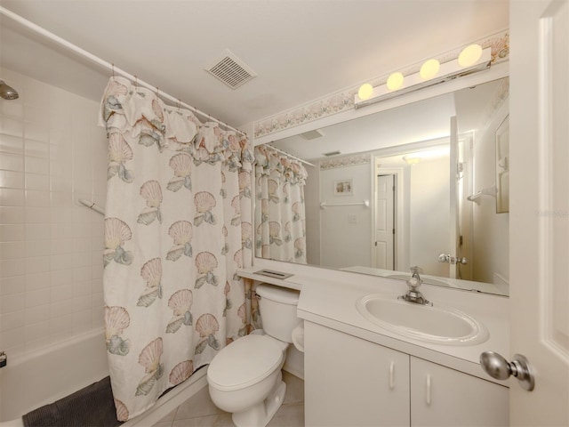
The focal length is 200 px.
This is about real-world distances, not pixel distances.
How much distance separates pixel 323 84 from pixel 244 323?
1.97 metres

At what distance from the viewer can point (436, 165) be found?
3.81ft

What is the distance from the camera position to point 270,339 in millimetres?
1391

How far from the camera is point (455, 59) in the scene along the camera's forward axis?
3.37 ft

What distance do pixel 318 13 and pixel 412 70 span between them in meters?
0.65

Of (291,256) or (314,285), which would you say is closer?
(314,285)

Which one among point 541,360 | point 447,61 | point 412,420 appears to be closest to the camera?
point 541,360

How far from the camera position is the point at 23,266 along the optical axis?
1300 millimetres

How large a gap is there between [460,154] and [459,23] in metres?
0.60

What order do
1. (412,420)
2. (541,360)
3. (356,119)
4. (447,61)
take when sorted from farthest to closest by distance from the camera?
(356,119) > (447,61) > (412,420) > (541,360)

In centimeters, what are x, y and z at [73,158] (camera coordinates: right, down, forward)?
(-158, -41, 151)

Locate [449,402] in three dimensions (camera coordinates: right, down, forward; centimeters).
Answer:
(55, 63, 67)

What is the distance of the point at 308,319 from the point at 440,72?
1422 millimetres

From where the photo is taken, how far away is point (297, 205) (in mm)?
1794

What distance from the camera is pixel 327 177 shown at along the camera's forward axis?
62.1 inches

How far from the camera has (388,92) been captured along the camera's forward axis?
46.0 inches

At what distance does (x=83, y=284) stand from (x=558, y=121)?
2.47 meters

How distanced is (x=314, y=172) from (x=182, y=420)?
73.9 inches

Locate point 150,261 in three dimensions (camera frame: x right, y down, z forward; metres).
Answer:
(-0.80, 0.29, 1.21)

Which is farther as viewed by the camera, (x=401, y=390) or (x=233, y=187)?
(x=233, y=187)

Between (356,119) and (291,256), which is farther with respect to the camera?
(291,256)

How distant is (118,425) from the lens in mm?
1103

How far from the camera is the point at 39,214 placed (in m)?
1.37
